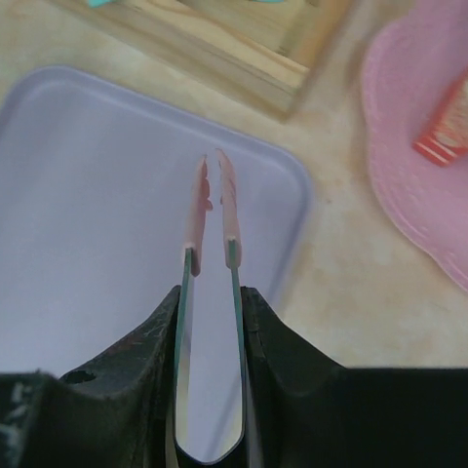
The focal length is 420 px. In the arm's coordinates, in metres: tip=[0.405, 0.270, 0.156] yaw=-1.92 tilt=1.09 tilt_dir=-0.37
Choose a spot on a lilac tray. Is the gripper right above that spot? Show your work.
Lilac tray: at (52, 263)
Spot straight below the gripper: (212, 312)
Offset right in the image ≈ -0.107 m
Offset up in the image ≈ 0.031 m
Image right, in the arm's axes = (cos(yaw), sin(yaw)) = (cos(-1.92), sin(-1.92)) = (-0.342, -0.940)
Image up, in the arm's axes = (-sin(yaw), cos(yaw)) = (0.940, -0.342)
Move = offset right × image right + offset up × image up = -0.107 × (-0.342, -0.940) + 0.031 × (0.940, -0.342) = (0.066, 0.090) m
Goal = tip + move = (0.405, 0.270) + (0.066, 0.090) = (0.471, 0.360) m
Length of the move = √(0.066² + 0.090²) = 0.112 m
Lined up (within 0.02 m)? 0.112 ≥ 0.02, so no
